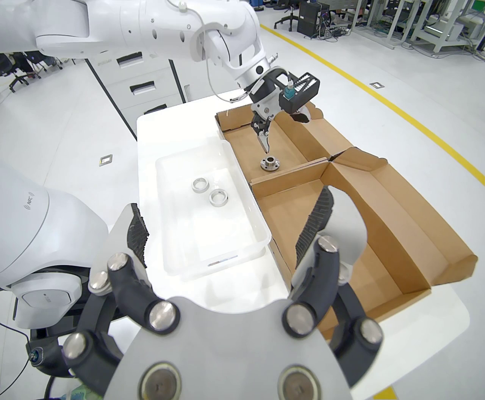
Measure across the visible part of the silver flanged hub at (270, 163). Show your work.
Physical span ≈ 5.5 cm
Endpoints: (260, 163), (279, 163)
Span in pixels = 279 - 260 = 19 px
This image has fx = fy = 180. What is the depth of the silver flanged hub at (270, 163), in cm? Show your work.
Distance = focal length × physical span / span in pixels = 180 × 5.5 / 19 = 52.1 cm
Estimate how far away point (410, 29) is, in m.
2.556
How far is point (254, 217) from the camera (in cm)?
38.5
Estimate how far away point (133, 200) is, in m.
1.296
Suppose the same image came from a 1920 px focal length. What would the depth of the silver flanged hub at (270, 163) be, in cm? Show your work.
Distance = focal length × physical span / span in pixels = 1920 × 5.5 / 19 = 555.8 cm
